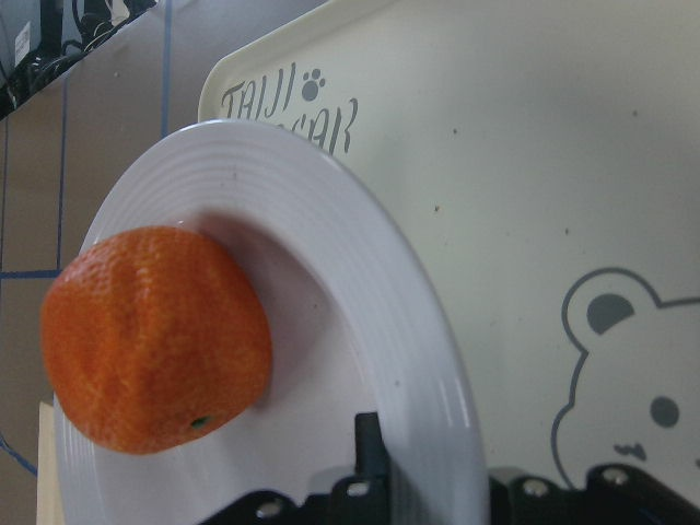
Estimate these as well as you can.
The orange @ (156, 347) has a width of 7.5 centimetres.
Between the orange @ (156, 347) and the plate @ (363, 341), the lens is nearest to the plate.
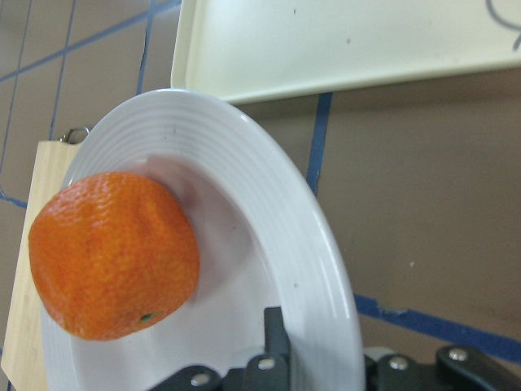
Between the orange @ (115, 254) and the plate @ (269, 248), the lens is nearest to the plate.
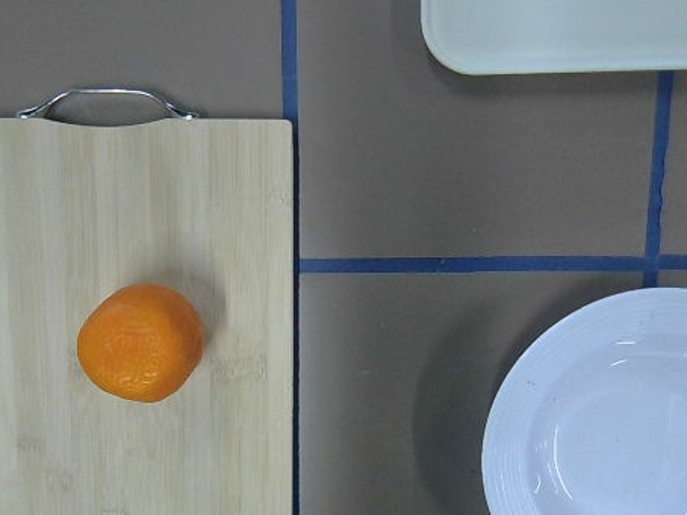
Between the orange @ (139, 343) and the round plate @ (643, 411), the lens is nearest to the orange.
